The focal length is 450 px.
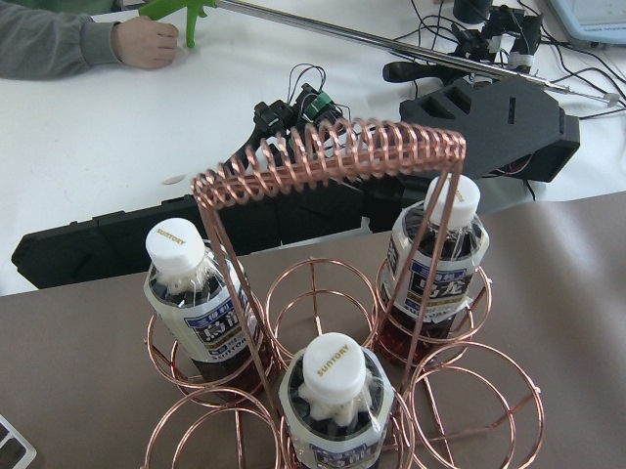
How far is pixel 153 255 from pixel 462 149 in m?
0.177

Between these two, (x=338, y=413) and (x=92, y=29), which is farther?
(x=92, y=29)

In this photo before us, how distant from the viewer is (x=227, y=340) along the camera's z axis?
31.2cm

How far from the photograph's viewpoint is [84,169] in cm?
70.7

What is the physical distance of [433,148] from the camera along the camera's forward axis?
0.489 feet

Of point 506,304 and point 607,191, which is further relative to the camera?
point 607,191

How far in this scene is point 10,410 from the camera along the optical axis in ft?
1.360

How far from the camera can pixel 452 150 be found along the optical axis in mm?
151

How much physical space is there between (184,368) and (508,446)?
0.296m

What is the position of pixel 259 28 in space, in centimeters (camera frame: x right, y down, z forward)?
(-10.5, -40.8, 89.0)

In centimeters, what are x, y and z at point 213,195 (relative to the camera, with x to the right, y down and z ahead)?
(-3.2, -1.3, 14.7)

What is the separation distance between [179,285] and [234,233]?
25.8cm

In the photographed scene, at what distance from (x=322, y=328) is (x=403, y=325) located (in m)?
0.117

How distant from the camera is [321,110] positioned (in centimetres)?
62.3

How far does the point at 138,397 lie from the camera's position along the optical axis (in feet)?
1.375

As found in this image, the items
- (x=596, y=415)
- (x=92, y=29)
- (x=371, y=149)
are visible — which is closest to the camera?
(x=371, y=149)

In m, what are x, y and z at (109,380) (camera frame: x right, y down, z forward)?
(-0.192, 0.135, 0.428)

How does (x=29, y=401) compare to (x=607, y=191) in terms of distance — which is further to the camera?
(x=607, y=191)

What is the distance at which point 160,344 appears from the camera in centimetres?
44.6

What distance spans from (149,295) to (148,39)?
67.4 centimetres

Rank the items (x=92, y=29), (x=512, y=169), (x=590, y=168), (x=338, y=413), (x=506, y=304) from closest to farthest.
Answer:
1. (x=338, y=413)
2. (x=506, y=304)
3. (x=512, y=169)
4. (x=590, y=168)
5. (x=92, y=29)

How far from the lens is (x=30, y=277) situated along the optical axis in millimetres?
507

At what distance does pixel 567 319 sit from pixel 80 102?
804 millimetres
